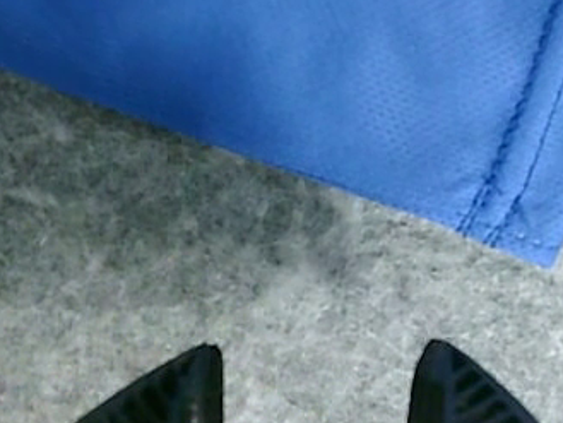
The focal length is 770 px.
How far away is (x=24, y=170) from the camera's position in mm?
152

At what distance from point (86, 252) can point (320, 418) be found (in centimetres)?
5.7

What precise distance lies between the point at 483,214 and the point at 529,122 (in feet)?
0.062

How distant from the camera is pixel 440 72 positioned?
143 mm

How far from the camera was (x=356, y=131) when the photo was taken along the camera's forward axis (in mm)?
143

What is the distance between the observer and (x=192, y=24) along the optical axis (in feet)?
0.471

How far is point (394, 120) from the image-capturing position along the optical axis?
14.3 cm

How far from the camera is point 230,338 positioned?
0.501 feet

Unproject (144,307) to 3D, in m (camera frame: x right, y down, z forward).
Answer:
(-0.027, 0.019, 0.152)

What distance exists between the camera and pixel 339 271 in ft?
0.501

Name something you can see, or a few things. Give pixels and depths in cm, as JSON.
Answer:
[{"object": "shirt", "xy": [271, 5], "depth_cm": 14.3}]

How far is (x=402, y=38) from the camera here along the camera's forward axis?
0.469 ft

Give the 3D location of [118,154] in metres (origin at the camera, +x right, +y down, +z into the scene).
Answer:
(-0.032, -0.011, 0.152)

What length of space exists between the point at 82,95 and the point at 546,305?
99 mm

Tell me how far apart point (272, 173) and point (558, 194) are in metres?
0.054
